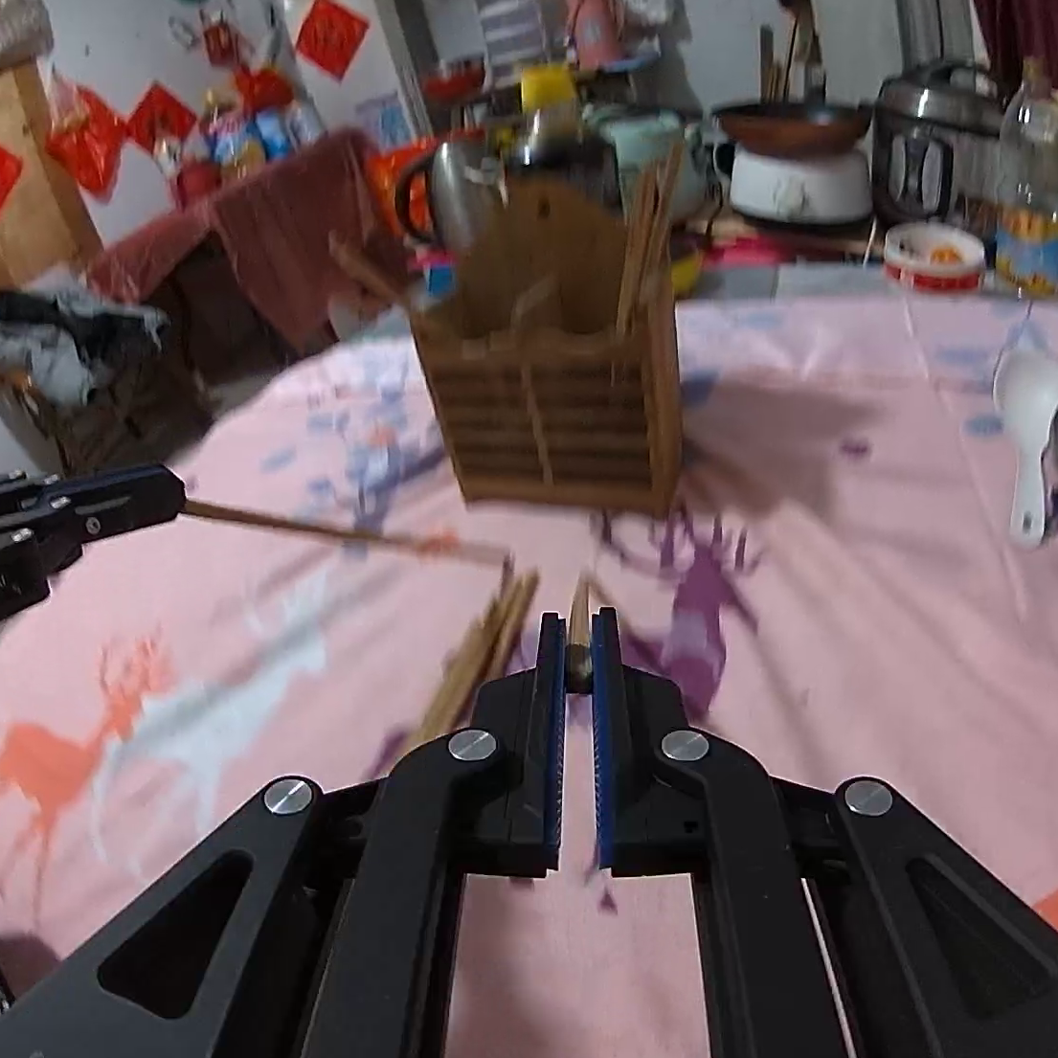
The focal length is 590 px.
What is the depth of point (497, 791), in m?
0.070
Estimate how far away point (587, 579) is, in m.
0.323
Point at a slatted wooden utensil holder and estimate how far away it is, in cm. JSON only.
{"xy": [555, 396], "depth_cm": 33.1}
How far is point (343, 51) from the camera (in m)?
1.856
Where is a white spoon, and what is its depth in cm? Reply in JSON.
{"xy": [1028, 379], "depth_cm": 35.1}
